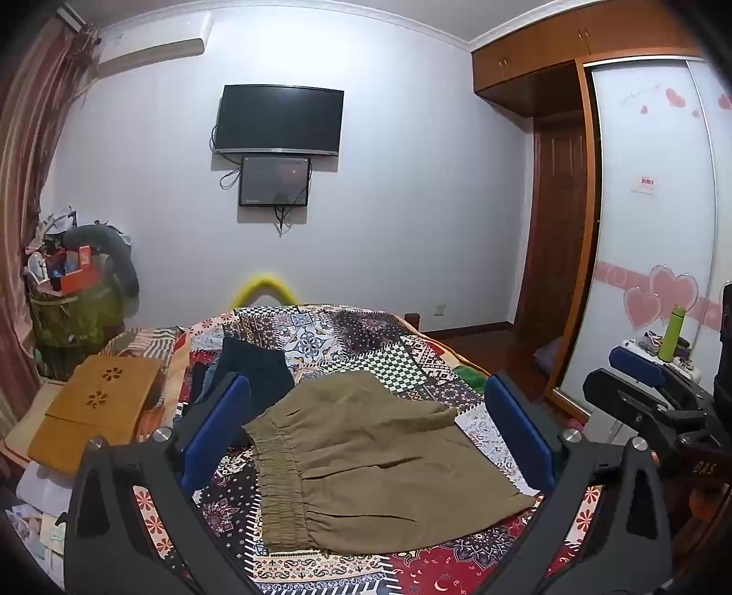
depth to the surface at (514,287) (metres): 2.4
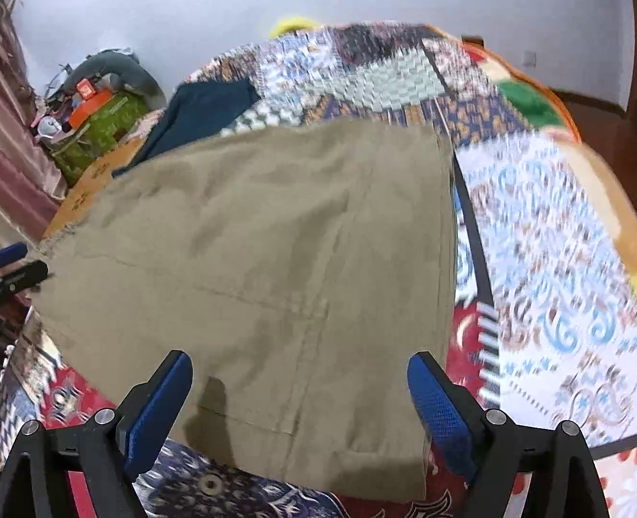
depth to the surface at (261,495) (metres): 0.1
